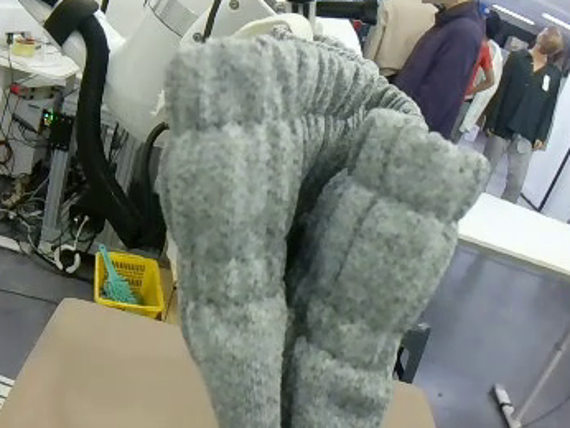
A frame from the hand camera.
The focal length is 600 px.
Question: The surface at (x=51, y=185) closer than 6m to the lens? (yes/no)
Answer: Yes.

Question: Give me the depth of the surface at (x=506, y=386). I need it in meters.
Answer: I'd estimate 2.610m.

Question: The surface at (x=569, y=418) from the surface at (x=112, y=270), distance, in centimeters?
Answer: I'd say 215.3cm.

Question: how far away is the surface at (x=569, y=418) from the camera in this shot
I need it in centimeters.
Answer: That's 246.4cm.

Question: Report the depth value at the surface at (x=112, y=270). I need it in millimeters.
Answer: About 2336mm.

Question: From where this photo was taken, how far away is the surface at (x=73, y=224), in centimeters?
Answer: It's roughly 251.8cm from the lens.

